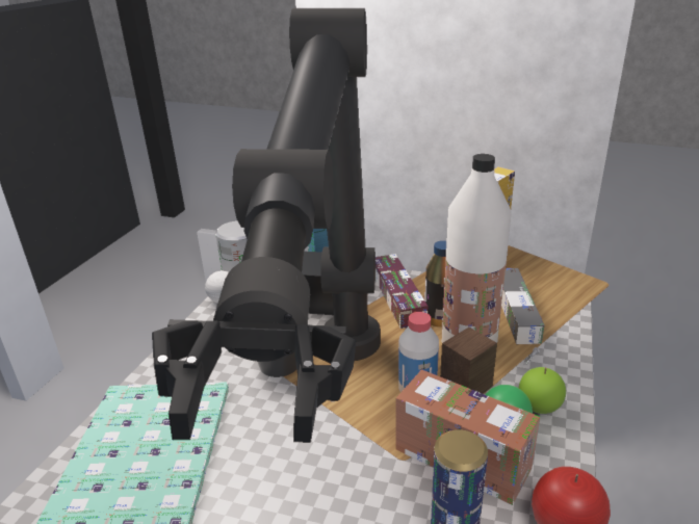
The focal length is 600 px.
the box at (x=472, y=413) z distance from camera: 687 millimeters
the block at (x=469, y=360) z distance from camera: 783 millimeters
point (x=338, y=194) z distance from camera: 753 millimeters
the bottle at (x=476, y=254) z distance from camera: 815 millimeters
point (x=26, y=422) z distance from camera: 1896 millimeters
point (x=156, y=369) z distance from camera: 326 millimeters
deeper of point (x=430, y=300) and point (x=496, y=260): point (x=430, y=300)
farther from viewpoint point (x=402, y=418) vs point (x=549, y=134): point (x=549, y=134)
